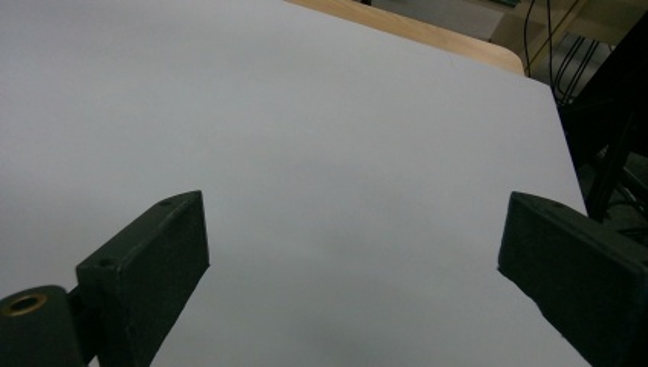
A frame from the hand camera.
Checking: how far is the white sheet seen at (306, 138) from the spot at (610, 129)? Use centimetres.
They're about 128.0 centimetres apart.
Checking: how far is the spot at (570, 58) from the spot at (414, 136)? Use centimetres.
They're about 168.9 centimetres apart.
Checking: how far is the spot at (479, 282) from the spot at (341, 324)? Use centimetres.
They're about 8.1 centimetres apart.
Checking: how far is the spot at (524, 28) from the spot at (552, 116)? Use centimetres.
They're about 100.4 centimetres apart.
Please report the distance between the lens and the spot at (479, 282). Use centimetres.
I'd estimate 17.8 centimetres.
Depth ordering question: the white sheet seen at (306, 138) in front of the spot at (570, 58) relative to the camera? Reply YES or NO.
YES
